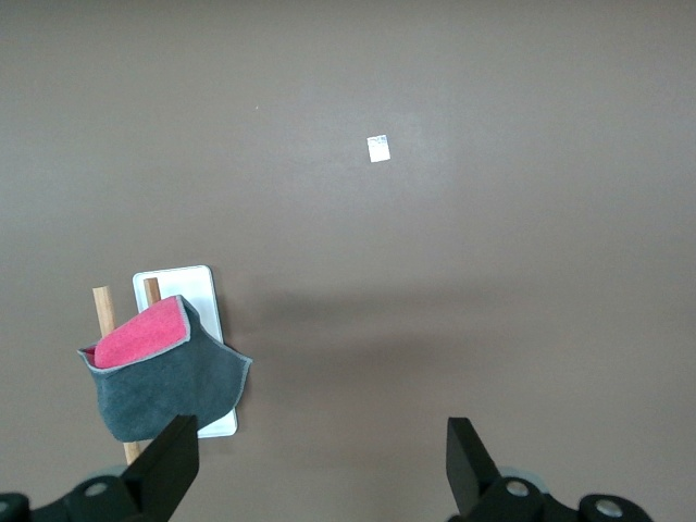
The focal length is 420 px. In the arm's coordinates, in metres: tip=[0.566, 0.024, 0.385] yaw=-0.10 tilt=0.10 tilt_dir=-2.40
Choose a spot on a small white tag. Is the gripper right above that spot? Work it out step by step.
Small white tag: pixel (378, 149)
Going straight down, the gripper lands at: (362, 265)
Offset right in the picture ≈ 0.021 m
Offset up in the picture ≈ 0.147 m
Picture right, in the arm's axes = (cos(yaw), sin(yaw)) = (cos(-0.10), sin(-0.10)) = (0.995, -0.100)
Picture up, in the arm's axes = (-sin(yaw), cos(yaw)) = (0.100, 0.995)
Move = offset right · picture right + offset up · picture up = 0.021 · (0.995, -0.100) + 0.147 · (0.100, 0.995) = (0.036, 0.144) m
Goal = tip + move = (0.566, 0.024) + (0.036, 0.144) = (0.602, 0.168) m
Length of the move = √(0.036² + 0.144²) = 0.148 m
Lined up (within 0.02 m)? 0.148 ≥ 0.02, so no
